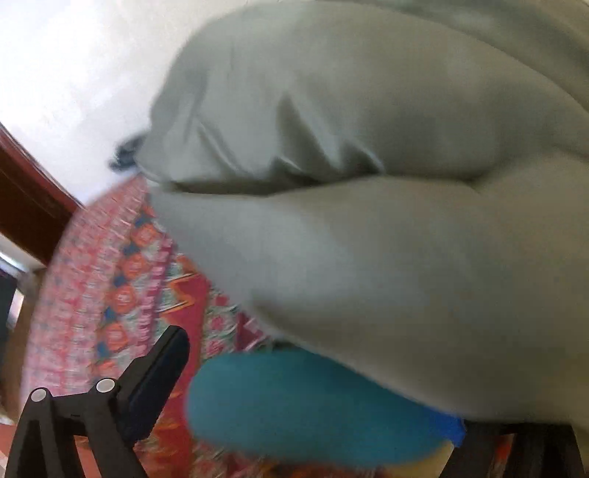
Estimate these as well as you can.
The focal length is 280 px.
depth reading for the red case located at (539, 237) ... no red case in this image
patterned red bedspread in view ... yes
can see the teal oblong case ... yes
